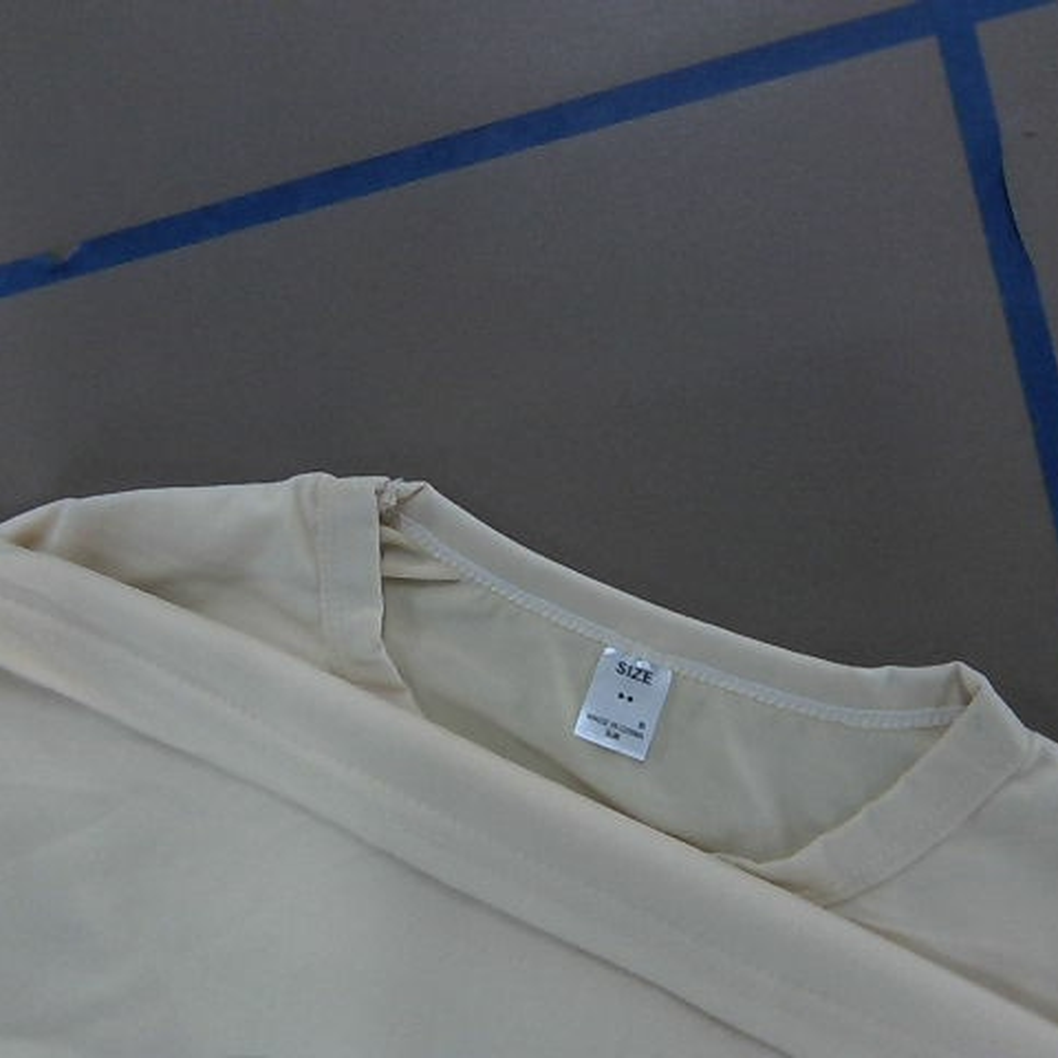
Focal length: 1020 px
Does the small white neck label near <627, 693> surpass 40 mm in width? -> Nope.
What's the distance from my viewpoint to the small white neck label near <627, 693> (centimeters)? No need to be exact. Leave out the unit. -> 28
